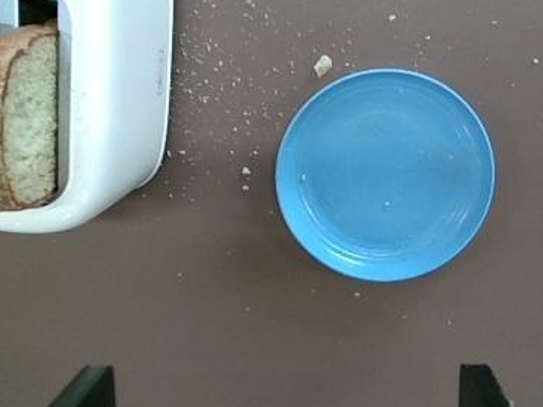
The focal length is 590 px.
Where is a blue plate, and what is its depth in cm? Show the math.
Position in the image: (386, 162)
Endpoints: (276, 175), (493, 175)
Size in the image = 493 − 276 = 217 px
True size ≈ 19.6 cm
Distance = focal length × true size ÷ size in the image = 590 × 19.6 ÷ 217 = 53.3 cm
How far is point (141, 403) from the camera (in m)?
0.606
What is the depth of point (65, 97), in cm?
37.9
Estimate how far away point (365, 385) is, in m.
0.599
